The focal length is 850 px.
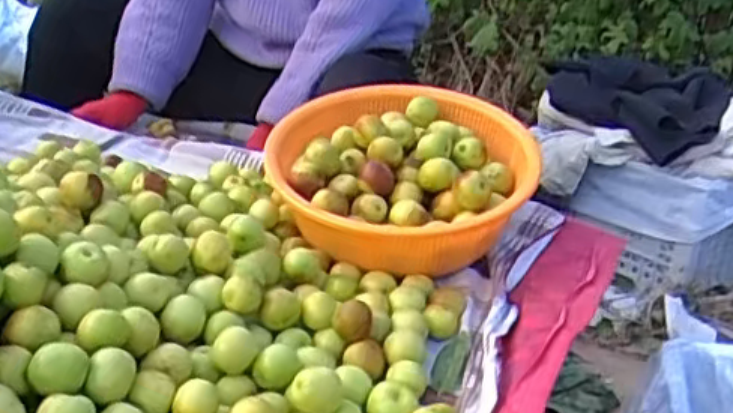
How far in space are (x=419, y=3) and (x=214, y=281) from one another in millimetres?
917

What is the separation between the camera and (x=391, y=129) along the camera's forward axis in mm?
868

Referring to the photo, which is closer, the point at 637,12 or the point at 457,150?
the point at 457,150

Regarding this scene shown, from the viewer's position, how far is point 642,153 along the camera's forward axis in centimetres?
155.1

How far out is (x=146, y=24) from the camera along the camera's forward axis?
1.30 metres

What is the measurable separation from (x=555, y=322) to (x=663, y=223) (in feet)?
3.10

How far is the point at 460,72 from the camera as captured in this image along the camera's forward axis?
230.4 cm

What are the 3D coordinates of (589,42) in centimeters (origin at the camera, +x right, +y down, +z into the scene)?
(57.2, -41.9, 213.5)

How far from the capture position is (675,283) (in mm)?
1528

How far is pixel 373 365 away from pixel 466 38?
163.8 cm

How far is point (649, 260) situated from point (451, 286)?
91.9cm

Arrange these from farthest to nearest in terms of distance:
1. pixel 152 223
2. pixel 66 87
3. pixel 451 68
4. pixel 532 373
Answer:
pixel 451 68, pixel 66 87, pixel 152 223, pixel 532 373

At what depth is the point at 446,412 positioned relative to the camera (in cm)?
59.7

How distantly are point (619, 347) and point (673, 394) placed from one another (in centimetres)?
47.2

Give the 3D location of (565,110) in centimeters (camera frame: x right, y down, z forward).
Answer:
(40.0, -19.3, 168.0)

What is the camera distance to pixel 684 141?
4.983 ft

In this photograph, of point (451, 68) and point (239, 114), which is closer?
point (239, 114)

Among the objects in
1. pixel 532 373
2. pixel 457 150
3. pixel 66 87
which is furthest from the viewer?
pixel 66 87

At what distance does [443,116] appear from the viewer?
92.0 cm

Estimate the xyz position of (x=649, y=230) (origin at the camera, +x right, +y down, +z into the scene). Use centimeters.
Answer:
(52.8, 4.5, 156.2)

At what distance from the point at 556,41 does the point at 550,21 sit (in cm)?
6.1

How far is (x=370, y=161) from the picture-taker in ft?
2.58

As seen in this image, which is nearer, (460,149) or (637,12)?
(460,149)
